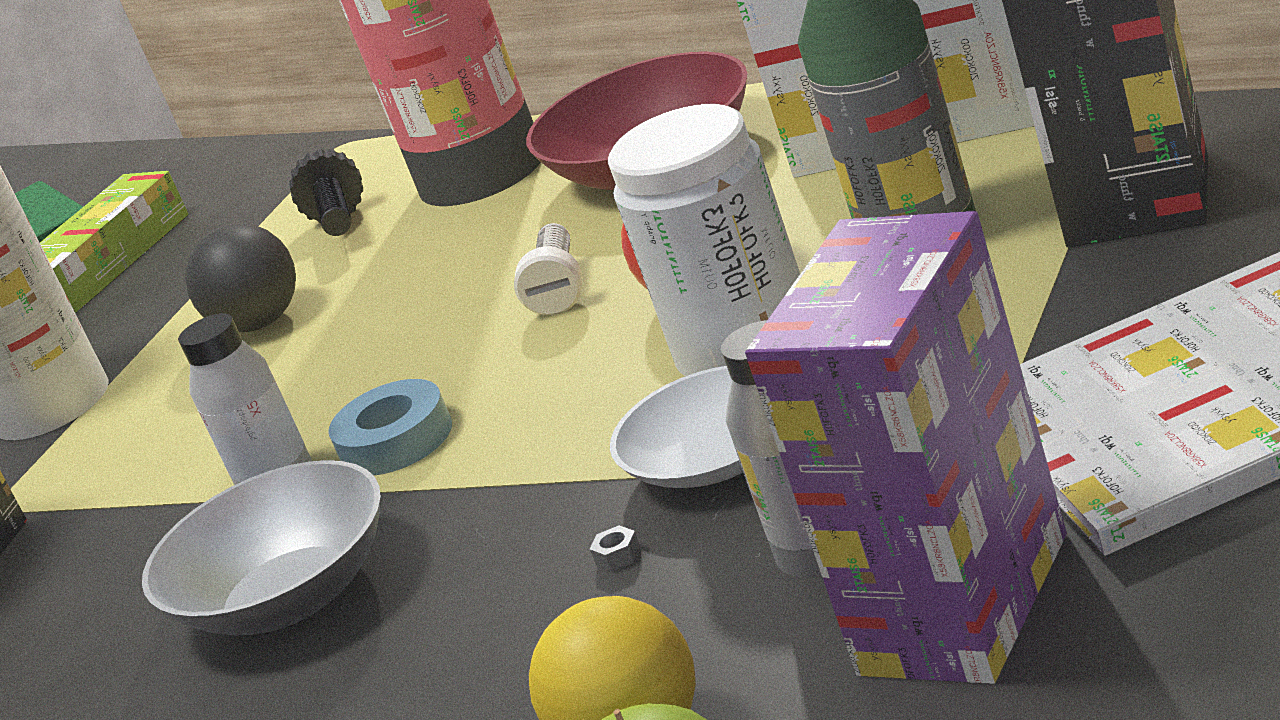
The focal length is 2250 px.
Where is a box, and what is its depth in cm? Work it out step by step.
Position in the image: (911, 445)
Edges: (843, 219), (972, 681)
Size in pixels = sqrt((972 - 843)**2 + (681 - 219)**2) = 480 px
Actual size ~ 18.8 cm
Distance = focal length * actual size / size in pixels = 2250 * 18.8 / 480 = 88.1 cm
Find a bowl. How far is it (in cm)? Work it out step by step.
Position in the image: (266, 549)
Edges: (158, 607), (379, 497)
Size in pixels = sqrt((379 - 158)**2 + (607 - 497)**2) = 247 px
Actual size ~ 11.8 cm
Distance = focal length * actual size / size in pixels = 2250 * 11.8 / 247 = 107.5 cm
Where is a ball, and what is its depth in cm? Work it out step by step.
Position in the image: (241, 275)
Edges: (190, 256), (292, 295)
Size in pixels = sqrt((292 - 190)**2 + (295 - 256)**2) = 109 px
Actual size ~ 6.5 cm
Distance = focal length * actual size / size in pixels = 2250 * 6.5 / 109 = 134.2 cm
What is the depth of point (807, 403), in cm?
83.4
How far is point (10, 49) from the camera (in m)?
3.729
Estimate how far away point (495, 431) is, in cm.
117.7
